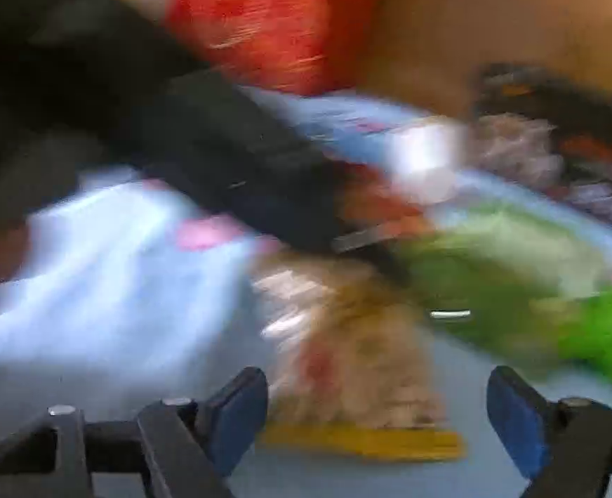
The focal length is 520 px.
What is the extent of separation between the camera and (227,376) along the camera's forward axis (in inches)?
7.06

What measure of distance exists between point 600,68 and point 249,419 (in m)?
0.47

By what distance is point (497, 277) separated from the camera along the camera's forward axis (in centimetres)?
22.1

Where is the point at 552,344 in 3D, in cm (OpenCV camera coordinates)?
(9.9, 3.9, 19.3)

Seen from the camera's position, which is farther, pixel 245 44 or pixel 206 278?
pixel 245 44

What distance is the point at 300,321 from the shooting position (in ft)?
0.57

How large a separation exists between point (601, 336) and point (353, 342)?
0.350 ft

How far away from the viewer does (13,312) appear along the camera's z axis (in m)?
0.19

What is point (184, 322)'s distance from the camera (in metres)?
0.20

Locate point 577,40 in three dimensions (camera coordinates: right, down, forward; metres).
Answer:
(0.253, -0.202, 0.421)

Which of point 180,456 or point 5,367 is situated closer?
point 180,456

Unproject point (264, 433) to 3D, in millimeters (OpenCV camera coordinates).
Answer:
(-14, 57, 157)

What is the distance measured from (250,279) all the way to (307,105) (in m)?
0.30

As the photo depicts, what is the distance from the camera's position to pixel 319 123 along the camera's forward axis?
446 millimetres

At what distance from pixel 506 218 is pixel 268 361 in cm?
14.6

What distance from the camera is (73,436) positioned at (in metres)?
0.08

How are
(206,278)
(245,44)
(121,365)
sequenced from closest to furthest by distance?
(121,365) → (206,278) → (245,44)

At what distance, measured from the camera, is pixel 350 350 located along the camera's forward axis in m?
0.16

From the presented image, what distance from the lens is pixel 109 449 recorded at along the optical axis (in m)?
0.08

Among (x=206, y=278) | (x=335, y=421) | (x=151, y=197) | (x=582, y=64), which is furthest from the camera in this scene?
(x=582, y=64)

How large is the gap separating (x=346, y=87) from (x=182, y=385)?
44.6 cm

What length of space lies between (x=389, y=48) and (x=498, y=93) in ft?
0.78

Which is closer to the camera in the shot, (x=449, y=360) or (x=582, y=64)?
(x=449, y=360)
